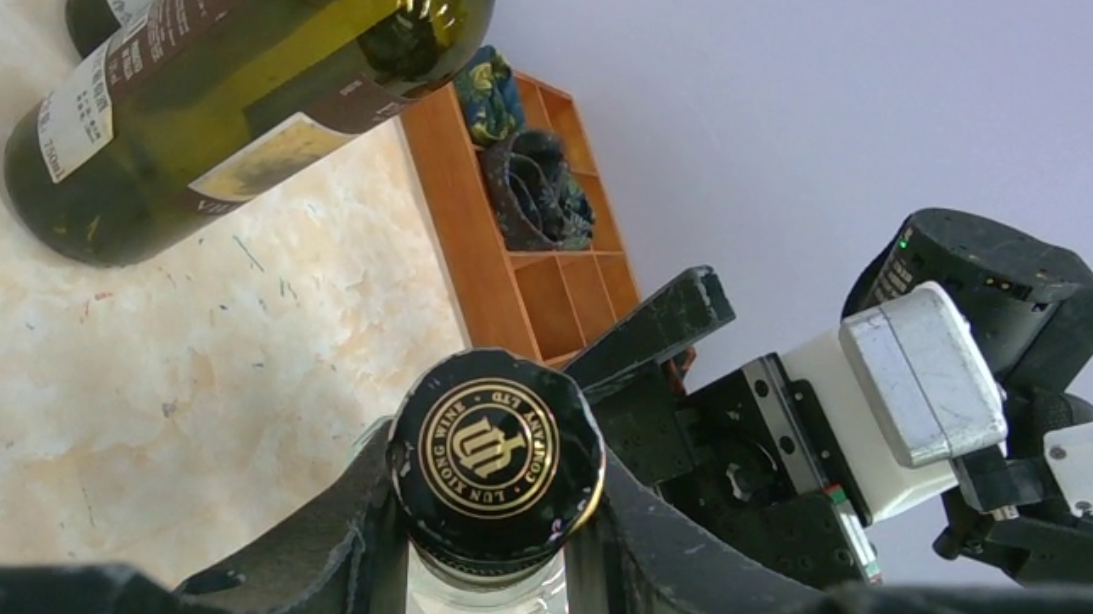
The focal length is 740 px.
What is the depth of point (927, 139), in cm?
62.2
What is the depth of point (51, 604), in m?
0.03
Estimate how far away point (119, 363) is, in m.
0.31
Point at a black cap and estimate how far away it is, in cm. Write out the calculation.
Location: (496, 441)
Endpoints: (453, 356), (538, 567)
Span in pixels = √((538 - 453)² + (567 - 356)²) = 227 px
True span ≈ 2.9 cm
Distance = focal length × true span / span in pixels = 740 × 2.9 / 227 = 9.5 cm
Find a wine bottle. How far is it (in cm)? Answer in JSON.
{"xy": [311, 29], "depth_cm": 21.3}
